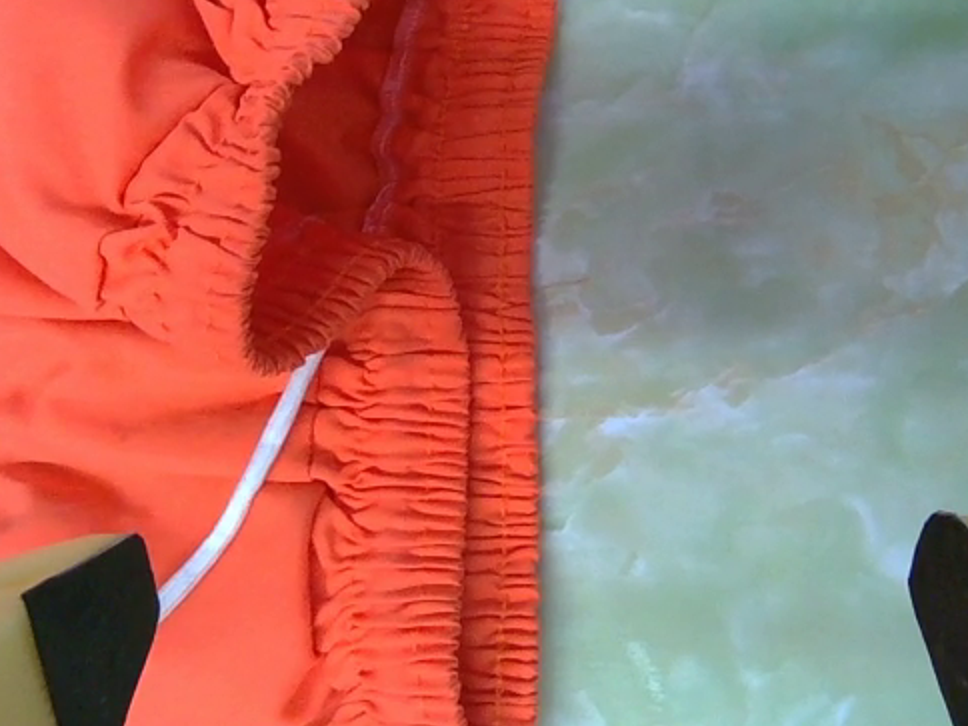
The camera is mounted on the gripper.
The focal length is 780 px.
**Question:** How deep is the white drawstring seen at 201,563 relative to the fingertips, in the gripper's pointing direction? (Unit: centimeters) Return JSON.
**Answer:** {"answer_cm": 7.3}

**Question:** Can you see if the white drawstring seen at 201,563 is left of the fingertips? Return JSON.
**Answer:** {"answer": true}

